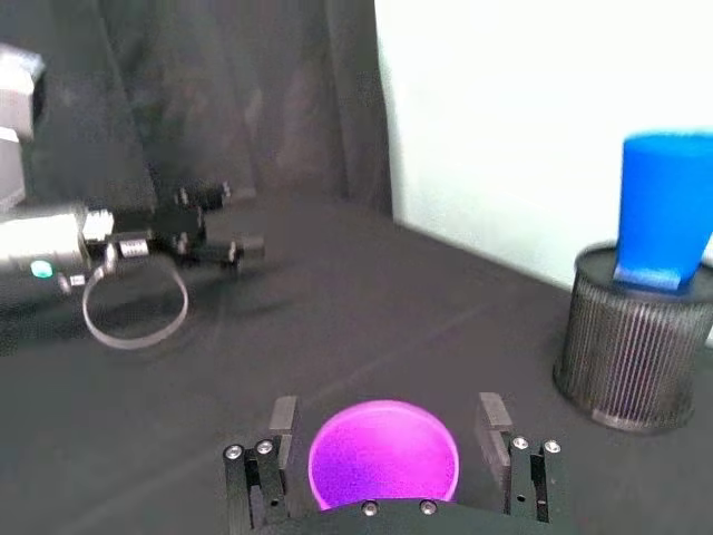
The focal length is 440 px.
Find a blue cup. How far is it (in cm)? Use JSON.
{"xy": [666, 169], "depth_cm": 23.8}
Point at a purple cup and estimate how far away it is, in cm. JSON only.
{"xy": [387, 448], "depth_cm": 21.3}
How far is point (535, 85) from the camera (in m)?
0.70
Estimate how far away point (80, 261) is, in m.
0.37
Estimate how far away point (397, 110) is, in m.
1.03
